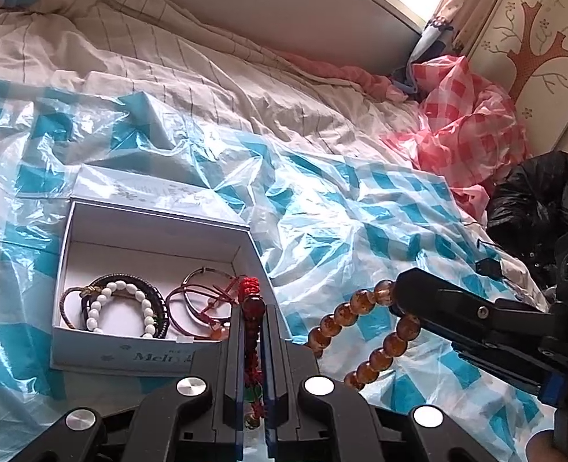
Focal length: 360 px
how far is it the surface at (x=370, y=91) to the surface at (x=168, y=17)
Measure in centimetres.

I get 74.9 cm.

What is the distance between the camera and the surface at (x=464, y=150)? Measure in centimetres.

It's 105.0 cm away.

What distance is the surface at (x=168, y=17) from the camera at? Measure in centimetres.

I'd say 78.1 cm.

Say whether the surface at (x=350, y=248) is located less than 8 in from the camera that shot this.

No

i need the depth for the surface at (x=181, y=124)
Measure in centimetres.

Depth: 50.9 cm.

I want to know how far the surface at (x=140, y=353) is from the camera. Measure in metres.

0.215 m or so.

